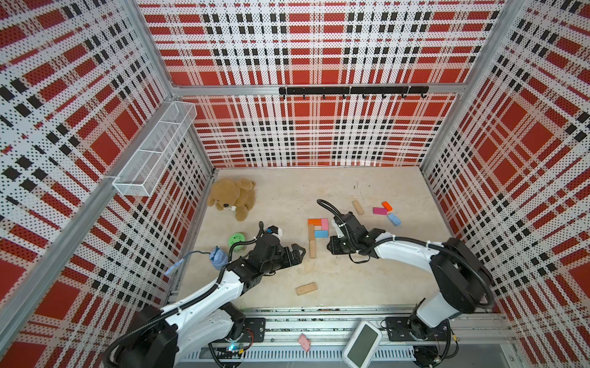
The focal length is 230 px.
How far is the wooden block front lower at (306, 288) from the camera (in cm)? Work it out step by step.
Edge pixels: (295, 291), (317, 285)
Real span ≈ 8.3 cm
Span in pixels = √((317 − 295)² + (291 − 285)²) = 23 px
Distance = focal length × real span ÷ span in pixels = 230 × 8.3 ÷ 23 = 83.0 cm
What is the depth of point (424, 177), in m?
1.251
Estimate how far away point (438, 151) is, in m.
1.133
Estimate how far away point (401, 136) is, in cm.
112.6
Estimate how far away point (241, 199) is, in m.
0.991
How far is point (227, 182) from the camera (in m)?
0.914
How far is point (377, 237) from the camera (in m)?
0.638
